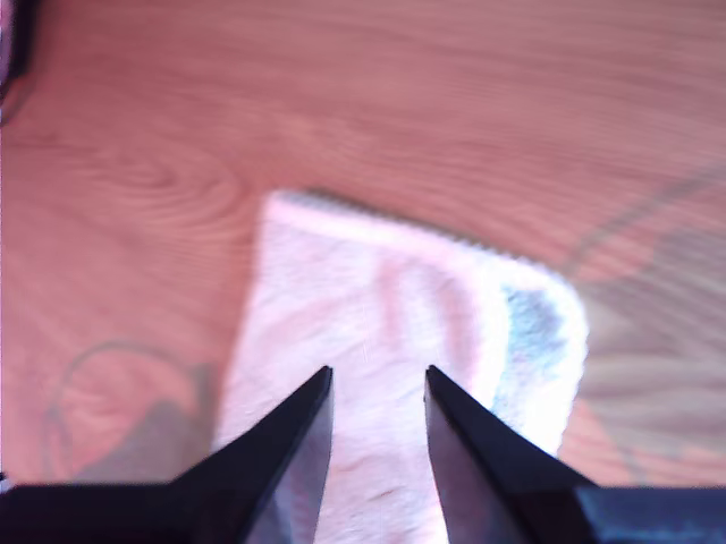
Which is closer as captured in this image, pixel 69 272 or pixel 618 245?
pixel 618 245

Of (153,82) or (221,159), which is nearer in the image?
(221,159)

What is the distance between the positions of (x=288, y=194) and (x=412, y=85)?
0.255 feet

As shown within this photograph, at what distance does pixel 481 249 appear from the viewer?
18.7 centimetres

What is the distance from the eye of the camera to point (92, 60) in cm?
35.7

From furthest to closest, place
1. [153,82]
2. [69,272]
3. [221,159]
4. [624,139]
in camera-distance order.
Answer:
[69,272], [153,82], [221,159], [624,139]

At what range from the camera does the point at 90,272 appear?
0.352 metres

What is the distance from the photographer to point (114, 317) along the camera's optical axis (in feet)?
1.095

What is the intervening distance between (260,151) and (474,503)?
0.693ft

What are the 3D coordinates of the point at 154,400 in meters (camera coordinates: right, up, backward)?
(-0.128, -0.075, -0.306)

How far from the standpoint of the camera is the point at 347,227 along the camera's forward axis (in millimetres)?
205

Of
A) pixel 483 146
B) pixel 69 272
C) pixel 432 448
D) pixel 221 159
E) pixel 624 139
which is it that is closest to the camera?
pixel 432 448

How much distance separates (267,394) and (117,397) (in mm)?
145

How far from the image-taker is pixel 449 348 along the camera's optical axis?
181 millimetres

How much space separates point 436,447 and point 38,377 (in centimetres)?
38.9

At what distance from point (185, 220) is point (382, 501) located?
0.188 metres

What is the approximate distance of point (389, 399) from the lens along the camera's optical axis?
195 millimetres

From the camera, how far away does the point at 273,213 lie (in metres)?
0.248

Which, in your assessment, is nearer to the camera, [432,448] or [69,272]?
[432,448]

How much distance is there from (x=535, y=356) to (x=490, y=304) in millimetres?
25

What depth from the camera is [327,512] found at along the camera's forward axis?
0.213 metres

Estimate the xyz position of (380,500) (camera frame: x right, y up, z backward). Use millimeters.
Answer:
(4, -87, -198)

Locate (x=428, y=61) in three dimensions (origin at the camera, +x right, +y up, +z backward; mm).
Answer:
(23, 85, -205)
